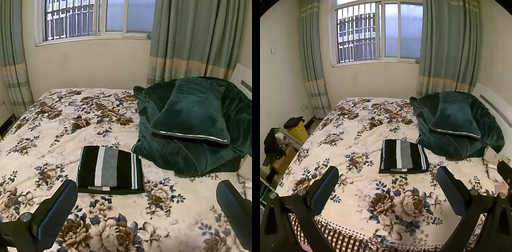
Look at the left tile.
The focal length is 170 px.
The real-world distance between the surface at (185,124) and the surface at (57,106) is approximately 98 centimetres.
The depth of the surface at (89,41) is 142 centimetres.
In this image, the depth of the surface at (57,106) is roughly 125 centimetres.
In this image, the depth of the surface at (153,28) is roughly 123 centimetres.
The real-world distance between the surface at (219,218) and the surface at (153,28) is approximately 141 centimetres.
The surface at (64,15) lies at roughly 142 centimetres from the camera.
